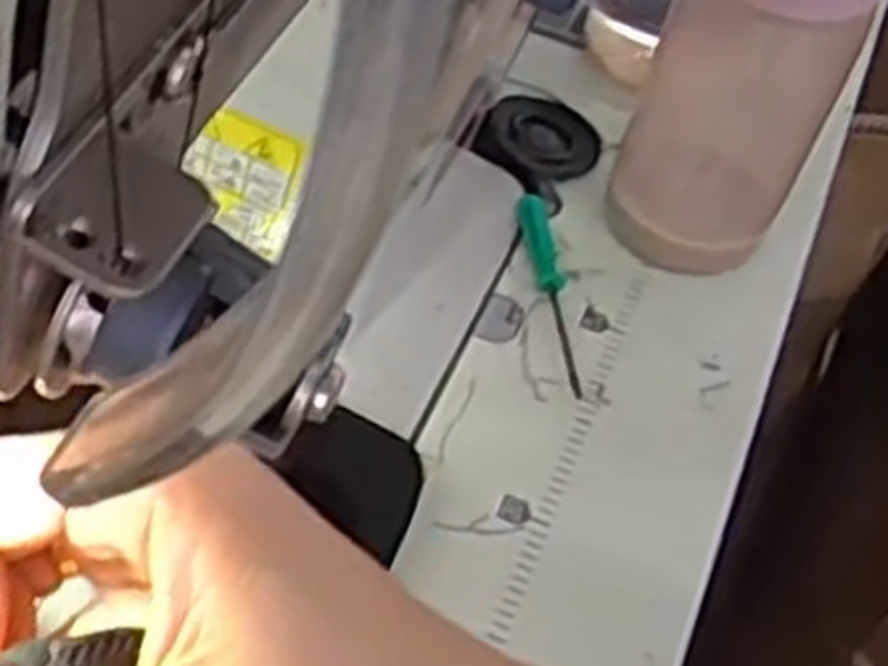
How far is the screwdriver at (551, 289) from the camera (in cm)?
56.9
